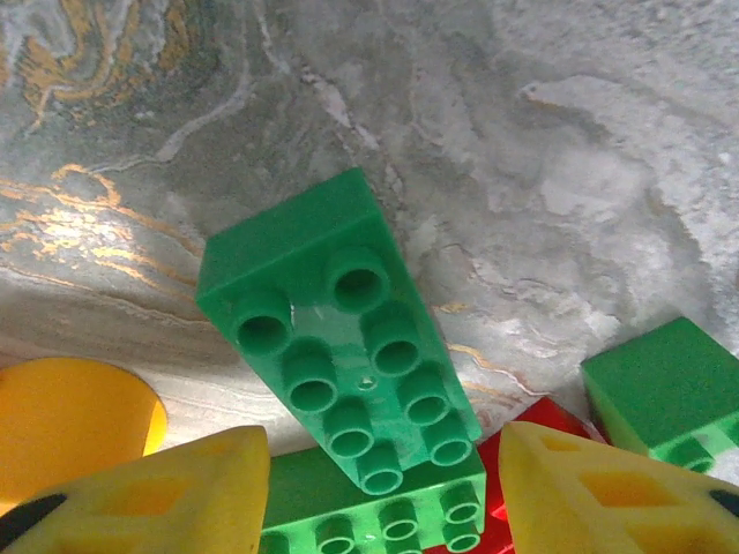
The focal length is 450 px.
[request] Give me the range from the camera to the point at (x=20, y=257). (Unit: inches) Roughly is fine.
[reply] About 3 in.
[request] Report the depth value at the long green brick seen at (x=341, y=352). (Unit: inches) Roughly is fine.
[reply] About 3 in.
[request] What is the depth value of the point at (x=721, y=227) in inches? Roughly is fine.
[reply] About 4 in.
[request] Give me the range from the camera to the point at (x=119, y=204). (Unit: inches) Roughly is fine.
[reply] About 3 in.
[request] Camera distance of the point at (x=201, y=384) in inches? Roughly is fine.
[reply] About 4 in.
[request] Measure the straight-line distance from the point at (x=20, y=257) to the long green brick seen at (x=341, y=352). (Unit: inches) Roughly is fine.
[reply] About 2 in.
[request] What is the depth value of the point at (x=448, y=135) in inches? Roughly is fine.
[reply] About 3 in.
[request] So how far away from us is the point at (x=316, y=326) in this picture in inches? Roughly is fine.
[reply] About 3 in.
